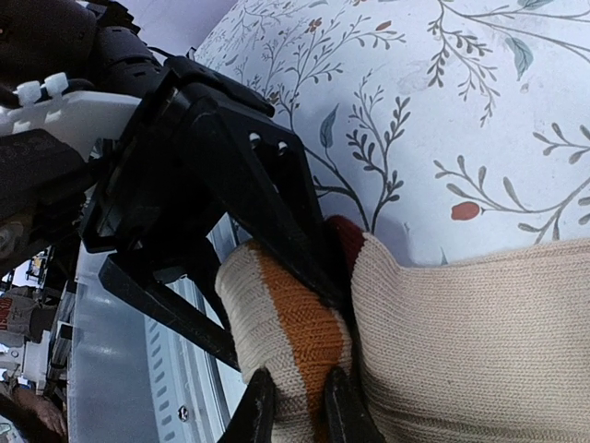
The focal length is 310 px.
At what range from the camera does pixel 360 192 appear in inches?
5.28

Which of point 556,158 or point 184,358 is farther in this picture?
point 184,358

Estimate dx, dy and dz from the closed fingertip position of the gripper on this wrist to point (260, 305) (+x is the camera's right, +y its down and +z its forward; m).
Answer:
(-0.013, -0.026, 0.001)

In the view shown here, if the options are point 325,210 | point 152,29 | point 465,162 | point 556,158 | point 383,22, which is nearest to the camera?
point 556,158

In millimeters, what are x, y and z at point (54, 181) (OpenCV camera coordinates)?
(-63, -10, 65)

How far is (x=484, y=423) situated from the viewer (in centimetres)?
6.2

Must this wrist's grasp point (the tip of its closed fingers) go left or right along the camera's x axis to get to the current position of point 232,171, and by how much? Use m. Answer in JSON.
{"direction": "left", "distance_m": 0.021}

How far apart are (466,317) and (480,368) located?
0.016 metres

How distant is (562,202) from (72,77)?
20.5 centimetres

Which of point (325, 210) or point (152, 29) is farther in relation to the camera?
point (152, 29)

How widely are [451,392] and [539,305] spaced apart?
35mm

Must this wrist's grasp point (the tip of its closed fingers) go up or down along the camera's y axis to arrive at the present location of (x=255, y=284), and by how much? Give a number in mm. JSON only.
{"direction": "up", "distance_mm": 31}

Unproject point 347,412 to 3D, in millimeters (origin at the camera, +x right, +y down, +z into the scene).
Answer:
(12, 46, 65)

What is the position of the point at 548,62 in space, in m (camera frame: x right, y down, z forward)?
(0.101, -0.063, 0.087)

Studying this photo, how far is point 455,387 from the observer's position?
0.234 feet

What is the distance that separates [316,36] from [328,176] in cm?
13.4

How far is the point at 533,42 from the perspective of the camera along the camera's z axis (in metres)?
0.093

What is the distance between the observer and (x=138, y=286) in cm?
11.4

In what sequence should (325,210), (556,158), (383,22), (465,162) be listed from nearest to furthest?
(556,158) < (465,162) < (325,210) < (383,22)

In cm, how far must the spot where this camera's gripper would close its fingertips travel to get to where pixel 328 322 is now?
2.3

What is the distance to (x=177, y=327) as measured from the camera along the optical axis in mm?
117

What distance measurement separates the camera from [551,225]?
7.5cm

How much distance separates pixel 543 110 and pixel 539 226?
1.77 inches

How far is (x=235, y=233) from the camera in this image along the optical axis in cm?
18.9

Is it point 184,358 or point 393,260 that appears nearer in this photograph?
point 393,260

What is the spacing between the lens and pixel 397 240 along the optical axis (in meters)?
0.114

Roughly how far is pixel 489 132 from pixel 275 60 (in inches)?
7.79
